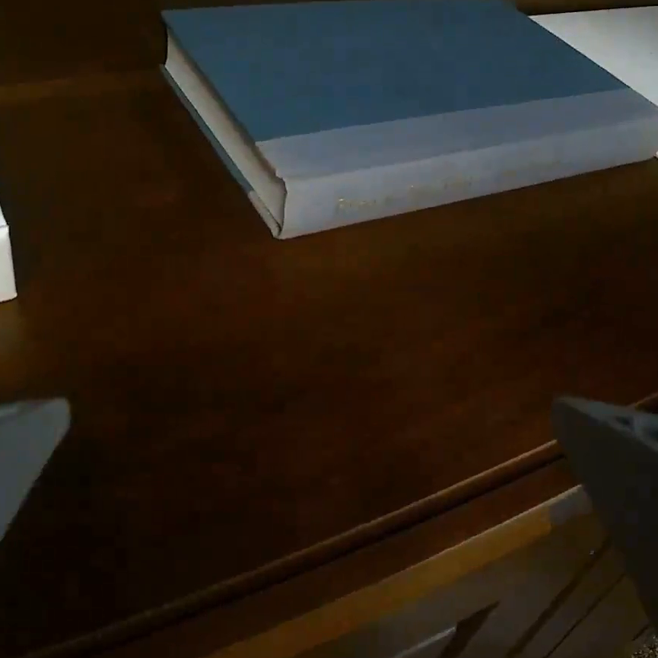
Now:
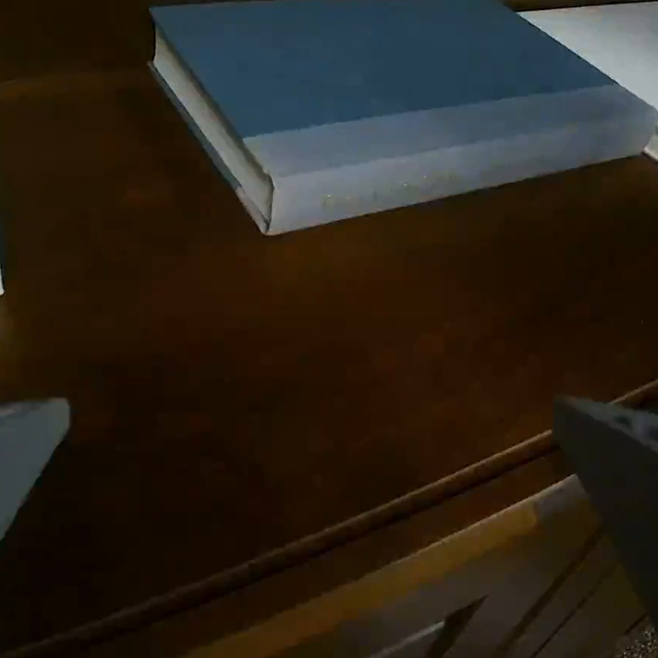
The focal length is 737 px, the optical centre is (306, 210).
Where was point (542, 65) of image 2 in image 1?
[555, 69]
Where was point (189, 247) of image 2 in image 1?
[202, 251]
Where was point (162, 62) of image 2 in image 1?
[174, 65]
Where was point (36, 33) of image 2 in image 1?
[48, 36]
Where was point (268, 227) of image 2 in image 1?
[281, 230]
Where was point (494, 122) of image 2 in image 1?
[507, 127]
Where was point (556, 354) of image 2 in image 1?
[569, 360]
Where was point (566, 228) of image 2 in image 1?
[578, 233]
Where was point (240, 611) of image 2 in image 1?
[254, 617]
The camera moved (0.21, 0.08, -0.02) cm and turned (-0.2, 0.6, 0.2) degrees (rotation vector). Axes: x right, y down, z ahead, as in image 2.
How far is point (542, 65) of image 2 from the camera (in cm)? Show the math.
Match in image 1: (555, 69)
Lens distortion: small
Without the rotation = (555, 69) rotated by (0.2, -0.6, -0.2) degrees = (546, 66)
Parallax in x = 546 − 542 = 4 px, too small to triangulate
Depth by eye ≈ 42.2 cm
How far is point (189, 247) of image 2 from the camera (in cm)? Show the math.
Match in image 1: (202, 251)
Lens distortion: small
Without the rotation = (202, 251) rotated by (0.2, -0.6, -0.2) degrees = (194, 249)
Parallax in x = 194 − 189 = 5 px, too small to triangulate
Depth by eye ≈ 30.0 cm
